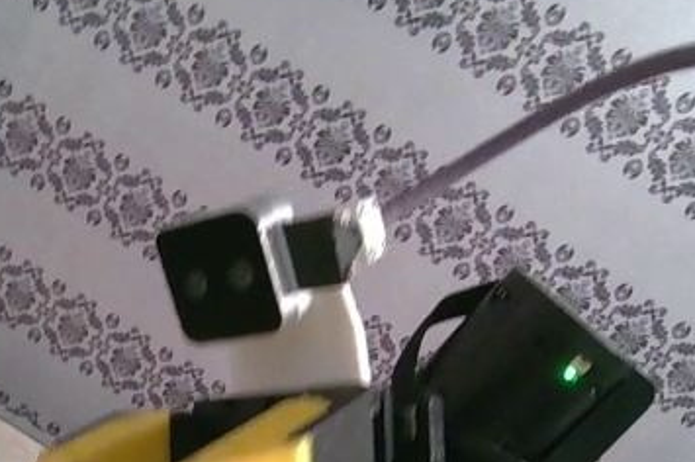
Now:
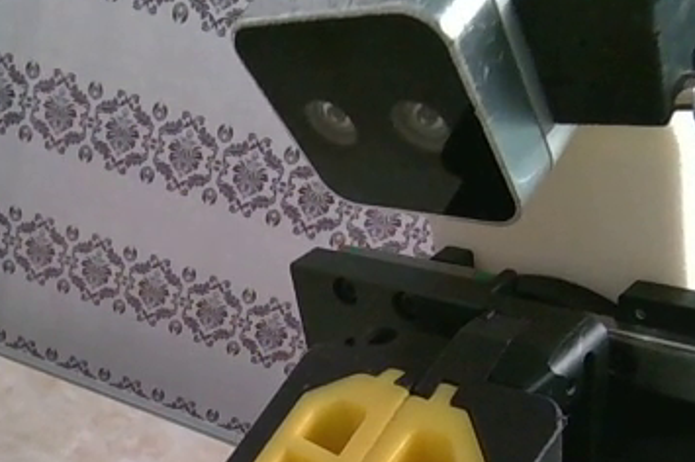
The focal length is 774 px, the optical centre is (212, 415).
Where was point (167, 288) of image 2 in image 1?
[87, 329]
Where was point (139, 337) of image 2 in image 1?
[48, 370]
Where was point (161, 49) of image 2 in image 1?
[137, 107]
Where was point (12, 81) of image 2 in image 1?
out of view
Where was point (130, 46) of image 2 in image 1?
[107, 95]
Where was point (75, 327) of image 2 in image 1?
out of view
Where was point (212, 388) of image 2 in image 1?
hidden
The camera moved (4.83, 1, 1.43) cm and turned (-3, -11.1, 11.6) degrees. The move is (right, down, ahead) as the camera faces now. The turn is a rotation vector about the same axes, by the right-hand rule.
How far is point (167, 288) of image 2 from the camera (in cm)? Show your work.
Match in image 1: (87, 329)
Lens distortion: small
Corrected for the turn = (87, 329) rotated by (3, 11.1, -11.6) degrees = (218, 301)
Shift in x = 218 - 167 = 51 px
Pixels from centre = 218 - 212 = 6 px
Depth = (focal length × move right - pixels from centre × move ahead) / shift = (774 × 4.83 - 6 × 1.43) / 51 = (3738.42 - 8.58) / 51 = 3729.84 / 51 = 73.1 cm
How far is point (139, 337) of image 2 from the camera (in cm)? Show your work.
Match in image 1: (48, 370)
Lens distortion: small
Corrected for the turn = (48, 370) rotated by (3, 11.1, -11.6) degrees = (189, 349)
Shift in x = 189 - 139 = 50 px
Pixels from centre = 189 - 212 = -23 px
Depth = (focal length × move right - pixels from centre × move ahead) / shift = (774 × 4.83 - (-23) × 1.43) / 50 = (3738.42 - (-32.89)) / 50 = 3771.31 / 50 = 75.4 cm
